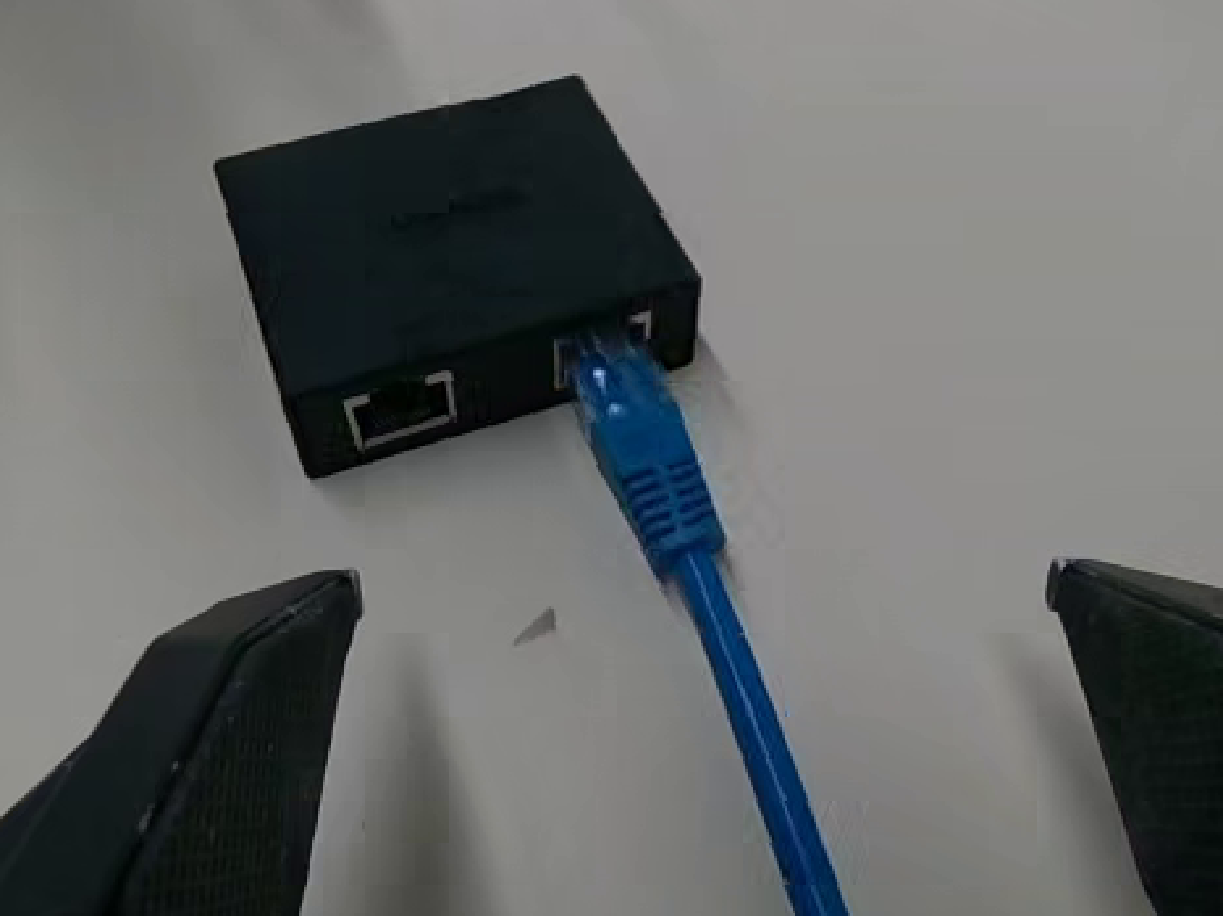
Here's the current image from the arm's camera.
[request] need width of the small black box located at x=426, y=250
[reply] about 57 millimetres
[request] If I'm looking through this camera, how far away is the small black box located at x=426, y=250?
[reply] about 142 millimetres
